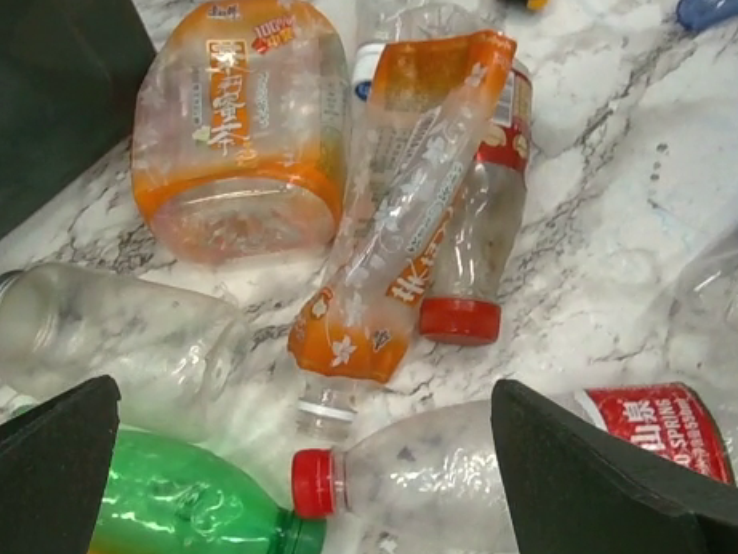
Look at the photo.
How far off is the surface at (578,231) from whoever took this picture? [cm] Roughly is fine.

36

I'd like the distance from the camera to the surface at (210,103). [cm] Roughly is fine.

35

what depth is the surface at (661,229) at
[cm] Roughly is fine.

35

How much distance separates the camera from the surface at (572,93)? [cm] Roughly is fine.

38

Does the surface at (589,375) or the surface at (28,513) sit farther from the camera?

surface at (589,375)

